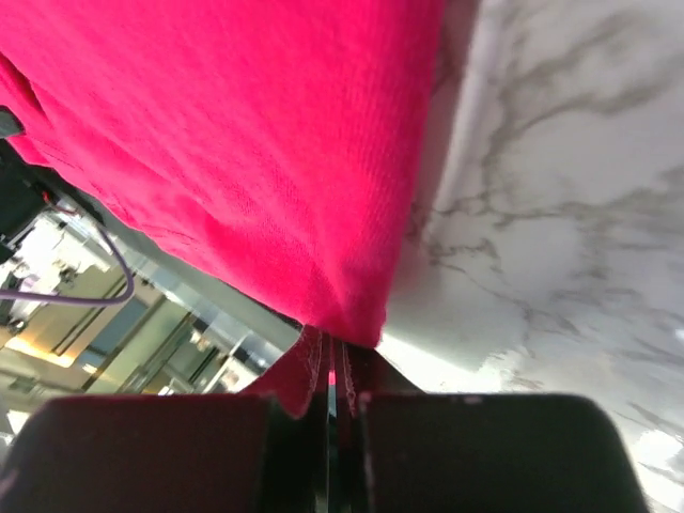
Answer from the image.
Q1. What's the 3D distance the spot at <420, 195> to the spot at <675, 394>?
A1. 5.3 cm

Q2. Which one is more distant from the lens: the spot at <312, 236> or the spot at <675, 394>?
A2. the spot at <312, 236>

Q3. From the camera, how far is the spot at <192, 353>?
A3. 450.8 cm

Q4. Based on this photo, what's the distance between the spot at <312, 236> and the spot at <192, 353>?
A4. 480.7 cm

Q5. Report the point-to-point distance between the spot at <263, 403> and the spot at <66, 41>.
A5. 10.4 cm

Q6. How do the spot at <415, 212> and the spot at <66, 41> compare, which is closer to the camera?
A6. the spot at <415, 212>

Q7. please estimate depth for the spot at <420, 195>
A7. 6.6 cm

